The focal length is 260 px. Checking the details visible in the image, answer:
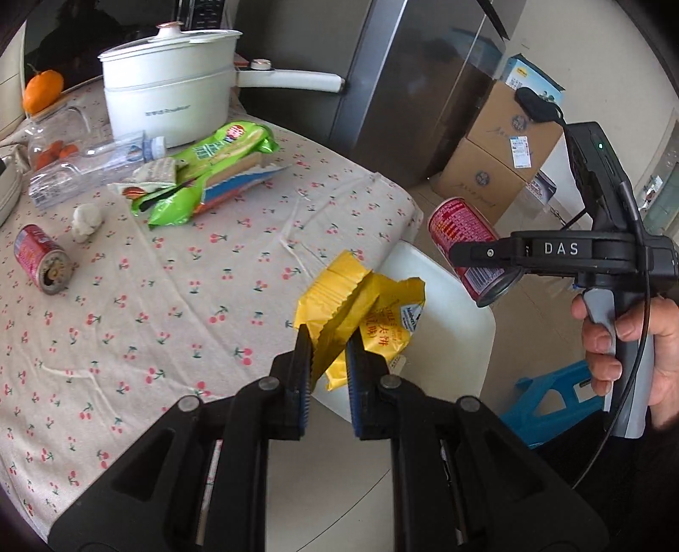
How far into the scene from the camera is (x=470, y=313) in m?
0.38

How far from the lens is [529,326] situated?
742mm

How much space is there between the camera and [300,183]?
1.094 feet

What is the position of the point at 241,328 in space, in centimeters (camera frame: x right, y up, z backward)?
(-7.2, -5.1, -20.2)

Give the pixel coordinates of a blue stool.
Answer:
(556, 395)

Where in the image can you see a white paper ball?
(87, 223)

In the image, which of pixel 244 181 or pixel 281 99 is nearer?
pixel 244 181

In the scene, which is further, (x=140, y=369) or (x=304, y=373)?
(x=140, y=369)

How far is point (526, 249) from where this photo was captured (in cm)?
11.5

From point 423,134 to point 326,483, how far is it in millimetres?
936

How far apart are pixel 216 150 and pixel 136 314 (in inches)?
8.65

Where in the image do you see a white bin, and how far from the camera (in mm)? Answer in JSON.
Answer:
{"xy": [446, 361], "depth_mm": 415}

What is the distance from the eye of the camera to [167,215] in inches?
8.88

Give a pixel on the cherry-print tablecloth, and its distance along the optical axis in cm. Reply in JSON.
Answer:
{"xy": [191, 276], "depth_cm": 21.8}

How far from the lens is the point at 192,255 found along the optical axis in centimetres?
23.1

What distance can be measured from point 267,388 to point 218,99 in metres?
0.41

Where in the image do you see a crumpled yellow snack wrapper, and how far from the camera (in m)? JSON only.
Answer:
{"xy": [361, 306], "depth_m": 0.105}

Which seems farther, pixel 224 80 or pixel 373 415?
pixel 224 80

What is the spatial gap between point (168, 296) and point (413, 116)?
68.4cm

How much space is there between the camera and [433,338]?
0.45 m

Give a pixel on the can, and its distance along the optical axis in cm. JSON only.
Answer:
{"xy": [458, 229], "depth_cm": 18.7}

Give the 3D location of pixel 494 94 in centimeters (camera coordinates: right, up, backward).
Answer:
(61.8, 64.2, -66.2)

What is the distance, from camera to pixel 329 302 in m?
0.11
